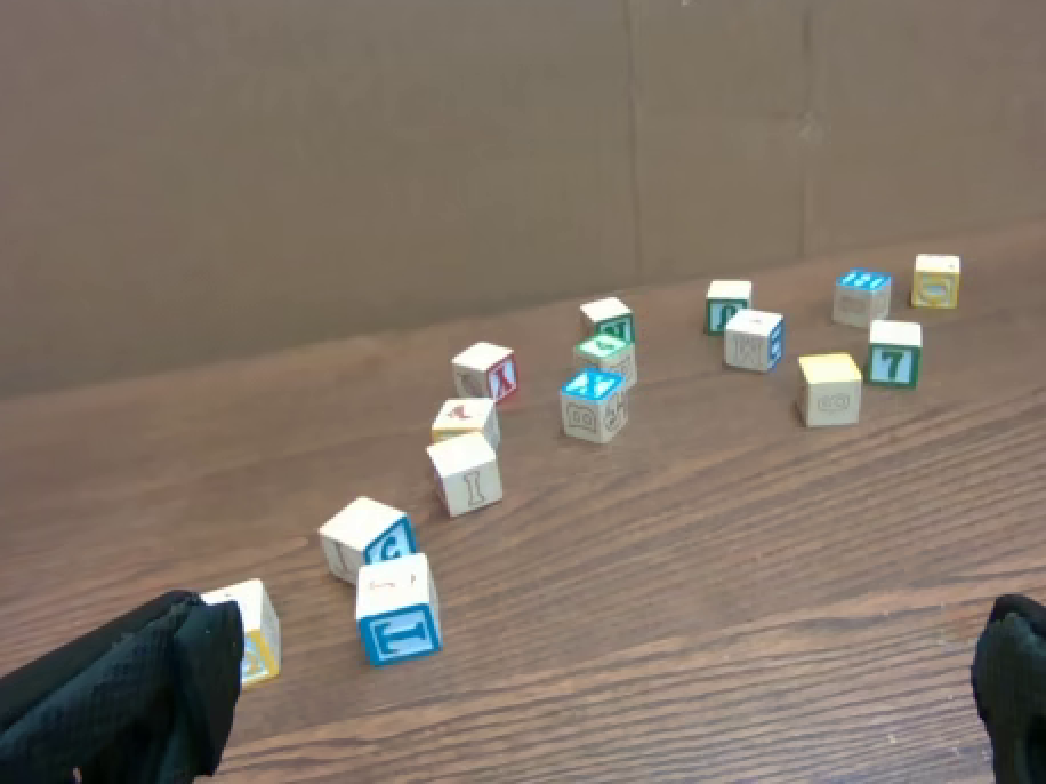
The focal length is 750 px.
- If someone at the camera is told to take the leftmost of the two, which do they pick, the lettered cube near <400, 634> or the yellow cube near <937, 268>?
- The lettered cube.
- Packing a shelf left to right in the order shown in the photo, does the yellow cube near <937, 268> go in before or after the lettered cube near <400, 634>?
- After.
